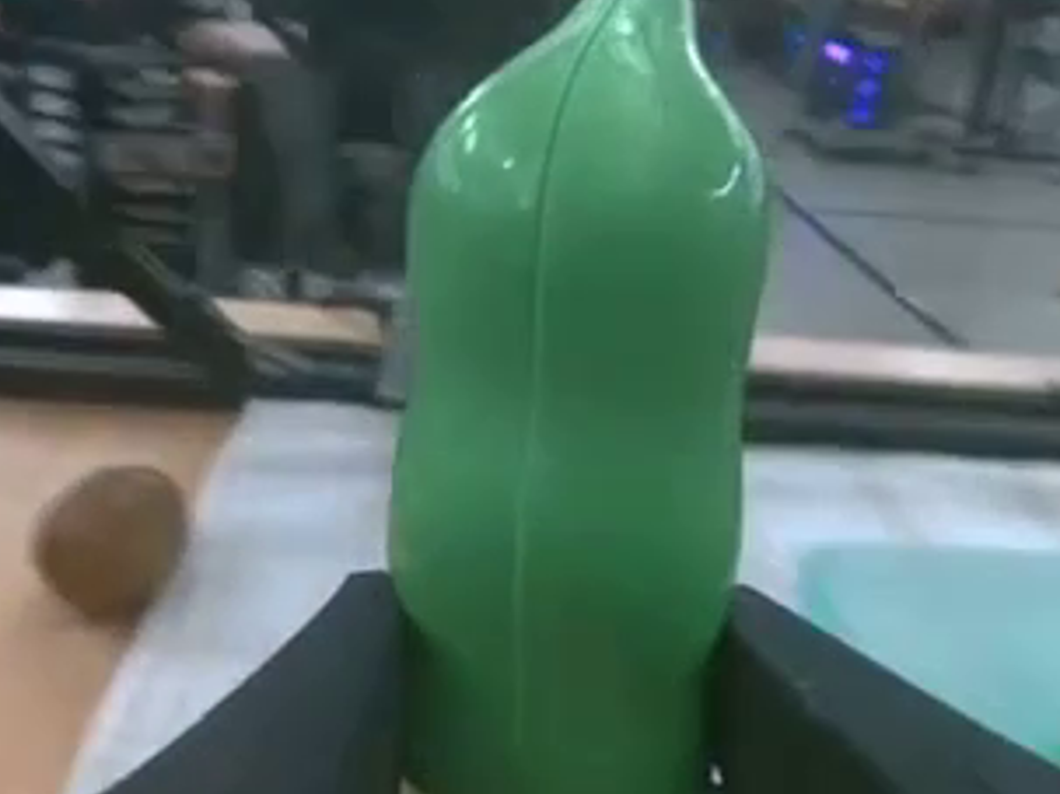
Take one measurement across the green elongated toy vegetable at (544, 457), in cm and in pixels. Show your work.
Physical size ~ 3.0 cm
Opposite edges: (399, 448), (738, 470)
Apparent size = sqrt((738 - 399)**2 + (470 - 448)**2) = 340 px
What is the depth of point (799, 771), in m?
0.082
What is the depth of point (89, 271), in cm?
58.2
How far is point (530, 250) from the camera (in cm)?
9.2
